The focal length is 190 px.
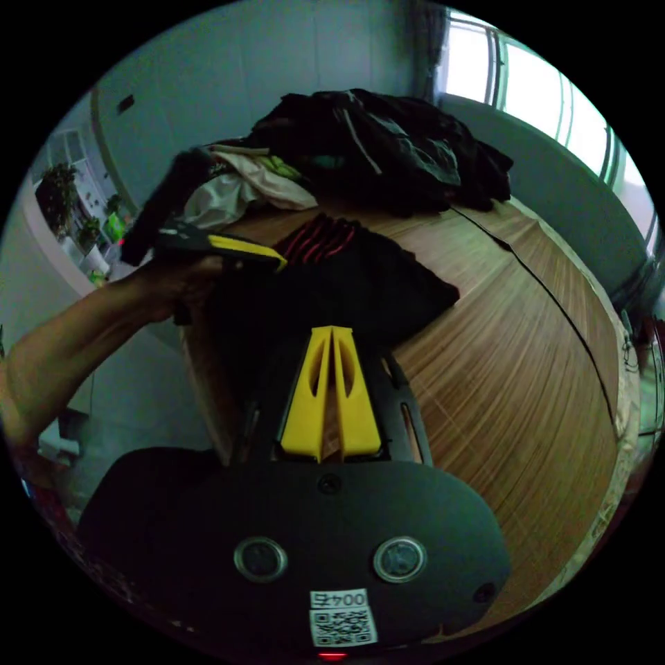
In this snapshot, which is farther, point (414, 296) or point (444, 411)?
point (414, 296)

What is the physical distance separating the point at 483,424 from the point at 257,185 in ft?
1.886

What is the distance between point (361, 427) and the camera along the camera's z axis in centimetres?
6.5

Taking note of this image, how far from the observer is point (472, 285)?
275 millimetres

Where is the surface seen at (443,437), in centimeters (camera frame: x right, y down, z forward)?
(12.1, 10.8, 17.5)

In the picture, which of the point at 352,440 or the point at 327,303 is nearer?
the point at 352,440

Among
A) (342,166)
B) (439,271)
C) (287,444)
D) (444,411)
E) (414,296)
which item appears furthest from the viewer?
(342,166)

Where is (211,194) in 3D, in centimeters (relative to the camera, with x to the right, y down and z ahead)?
(-26.3, -30.9, 29.8)

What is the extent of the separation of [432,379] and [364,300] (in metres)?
0.126

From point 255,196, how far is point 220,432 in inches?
17.61

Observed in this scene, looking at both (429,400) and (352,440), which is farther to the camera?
(429,400)

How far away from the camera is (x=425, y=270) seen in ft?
0.830

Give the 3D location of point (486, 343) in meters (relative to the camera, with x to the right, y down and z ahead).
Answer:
(0.221, 0.007, 0.227)

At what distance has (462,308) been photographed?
0.253 meters

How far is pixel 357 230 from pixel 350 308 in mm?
164

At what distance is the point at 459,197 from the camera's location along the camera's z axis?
0.419 metres

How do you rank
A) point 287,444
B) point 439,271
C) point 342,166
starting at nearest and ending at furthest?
1. point 287,444
2. point 439,271
3. point 342,166

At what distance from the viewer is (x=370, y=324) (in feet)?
0.701

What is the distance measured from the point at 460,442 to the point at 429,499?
0.624 ft

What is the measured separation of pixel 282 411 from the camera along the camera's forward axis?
0.226 feet

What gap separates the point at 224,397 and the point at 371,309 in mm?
200

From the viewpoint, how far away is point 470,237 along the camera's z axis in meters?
0.340

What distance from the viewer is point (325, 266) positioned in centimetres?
25.4
